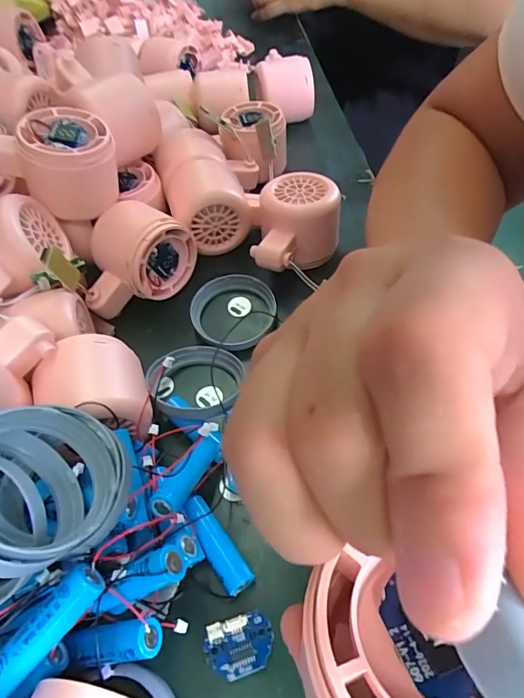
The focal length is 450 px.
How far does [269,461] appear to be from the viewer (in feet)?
0.258

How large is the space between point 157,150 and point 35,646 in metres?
0.336

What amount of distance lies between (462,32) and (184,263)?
0.542 m

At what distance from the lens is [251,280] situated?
1.071 ft

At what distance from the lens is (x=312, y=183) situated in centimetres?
32.8

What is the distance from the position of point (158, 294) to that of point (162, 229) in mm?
47

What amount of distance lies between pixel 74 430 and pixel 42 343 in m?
0.062

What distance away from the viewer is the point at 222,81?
442mm

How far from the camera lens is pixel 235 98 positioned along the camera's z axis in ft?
1.470

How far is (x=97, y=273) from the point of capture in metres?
0.324

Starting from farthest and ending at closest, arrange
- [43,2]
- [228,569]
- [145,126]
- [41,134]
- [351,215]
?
[43,2] > [351,215] > [145,126] > [41,134] > [228,569]

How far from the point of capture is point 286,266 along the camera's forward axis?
1.017ft

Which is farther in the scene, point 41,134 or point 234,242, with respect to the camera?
point 234,242

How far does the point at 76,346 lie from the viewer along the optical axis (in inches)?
9.59

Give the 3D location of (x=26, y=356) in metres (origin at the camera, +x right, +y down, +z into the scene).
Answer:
(-0.119, 0.004, 0.229)

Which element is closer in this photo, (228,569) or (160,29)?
(228,569)

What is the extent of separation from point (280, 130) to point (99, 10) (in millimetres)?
383

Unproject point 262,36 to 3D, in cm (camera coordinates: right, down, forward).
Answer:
(0.1, -43.8, 63.4)

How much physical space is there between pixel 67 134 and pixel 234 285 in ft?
0.468

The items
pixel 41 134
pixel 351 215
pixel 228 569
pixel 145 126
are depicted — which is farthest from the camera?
pixel 351 215

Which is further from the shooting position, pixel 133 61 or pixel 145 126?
pixel 133 61

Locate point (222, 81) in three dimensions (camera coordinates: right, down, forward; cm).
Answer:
(-3.9, -26.2, 44.2)

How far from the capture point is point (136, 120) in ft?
1.089
